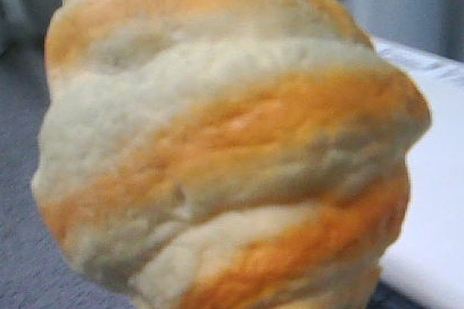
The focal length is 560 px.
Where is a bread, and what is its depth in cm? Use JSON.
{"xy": [228, 175], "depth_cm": 9.1}
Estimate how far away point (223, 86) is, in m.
0.090
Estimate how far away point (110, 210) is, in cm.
9.4
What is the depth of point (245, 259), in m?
0.091
